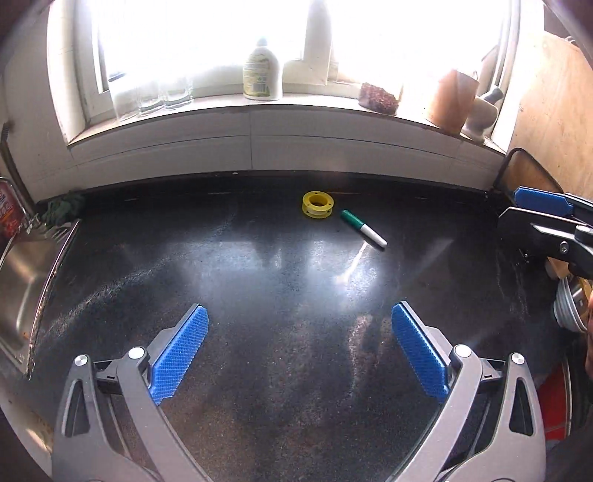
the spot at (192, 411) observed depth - 18.6cm
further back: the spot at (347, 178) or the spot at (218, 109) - The spot at (347, 178)
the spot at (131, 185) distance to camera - 39.0cm
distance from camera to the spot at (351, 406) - 20.7cm
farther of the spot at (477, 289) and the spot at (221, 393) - The spot at (477, 289)
